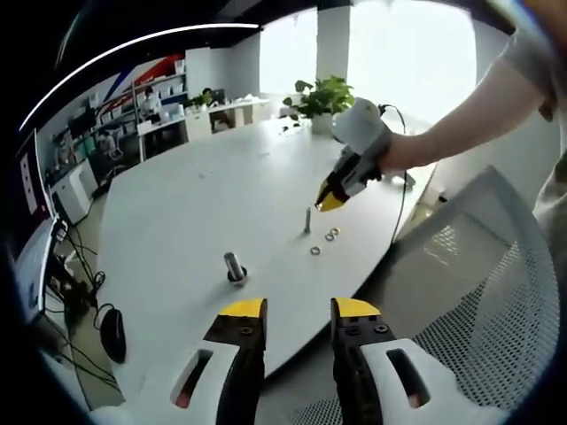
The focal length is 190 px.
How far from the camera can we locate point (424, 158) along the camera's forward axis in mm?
222

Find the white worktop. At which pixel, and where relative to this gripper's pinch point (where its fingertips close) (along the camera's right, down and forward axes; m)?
[204, 195], offset (-0.268, -0.111, 0.376)

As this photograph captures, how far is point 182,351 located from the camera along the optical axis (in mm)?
186

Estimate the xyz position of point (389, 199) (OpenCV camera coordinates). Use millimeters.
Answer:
(269, -47, 496)

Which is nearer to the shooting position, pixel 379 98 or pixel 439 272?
pixel 439 272

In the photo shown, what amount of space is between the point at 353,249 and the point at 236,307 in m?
0.304

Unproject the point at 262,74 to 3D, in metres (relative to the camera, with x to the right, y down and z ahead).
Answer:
(-0.767, -3.184, 3.309)

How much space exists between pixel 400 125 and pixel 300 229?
1.857 metres

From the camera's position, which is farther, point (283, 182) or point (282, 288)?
point (283, 182)

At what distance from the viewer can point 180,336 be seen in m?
0.205

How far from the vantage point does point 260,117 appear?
303.9 cm

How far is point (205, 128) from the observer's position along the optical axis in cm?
251.9

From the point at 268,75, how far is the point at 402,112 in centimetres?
294.5

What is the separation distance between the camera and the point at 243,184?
541 millimetres

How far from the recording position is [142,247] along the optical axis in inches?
13.20

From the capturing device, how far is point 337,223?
0.414m

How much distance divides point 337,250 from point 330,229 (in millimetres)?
58
